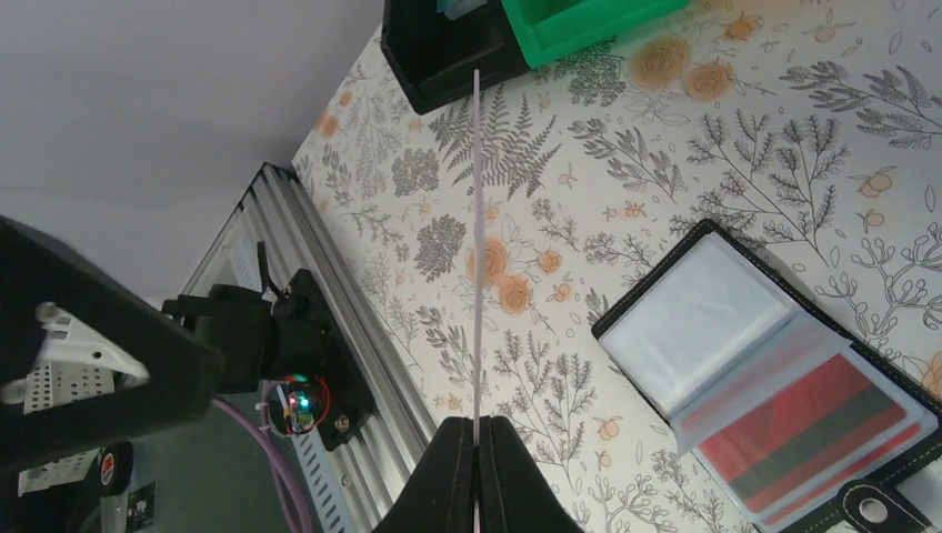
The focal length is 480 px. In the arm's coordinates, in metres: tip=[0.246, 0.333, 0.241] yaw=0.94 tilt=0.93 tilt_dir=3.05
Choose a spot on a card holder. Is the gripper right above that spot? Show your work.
Card holder: at (888, 444)
Going straight down, the gripper lands at: (710, 429)
Error right in the image ≈ 0.074 m
Error up in the image ≈ -0.007 m
Image right, in the arm's axes = (cos(yaw), sin(yaw)) = (cos(0.94), sin(0.94)) = (0.590, 0.808)
Image up, in the arm's axes = (-sin(yaw), cos(yaw)) = (-0.808, 0.590)
Move = error right × image right + error up × image up = 0.074 × (0.590, 0.808) + (-0.007) × (-0.808, 0.590) = (0.049, 0.056) m
Target = tip + move = (0.246, 0.333) + (0.049, 0.056) = (0.295, 0.389) m
Distance to move = √(0.049² + 0.056²) = 0.074 m
Lined up (within 0.02 m)? 0.074 ≥ 0.02, so no
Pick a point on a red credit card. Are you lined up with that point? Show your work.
Red credit card: at (829, 413)
Going straight down, the gripper lands at: (710, 429)
Error right in the image ≈ 0.055 m
Error up in the image ≈ 0.008 m
Image right, in the arm's axes = (cos(yaw), sin(yaw)) = (cos(0.94), sin(0.94)) = (0.590, 0.808)
Image up, in the arm's axes = (-sin(yaw), cos(yaw)) = (-0.808, 0.590)
Move = error right × image right + error up × image up = 0.055 × (0.590, 0.808) + 0.008 × (-0.808, 0.590) = (0.026, 0.049) m
Target = tip + move = (0.246, 0.333) + (0.026, 0.049) = (0.272, 0.382) m
Distance to move = √(0.026² + 0.049²) = 0.055 m
Lined up (within 0.02 m)? 0.055 ≥ 0.02, so no
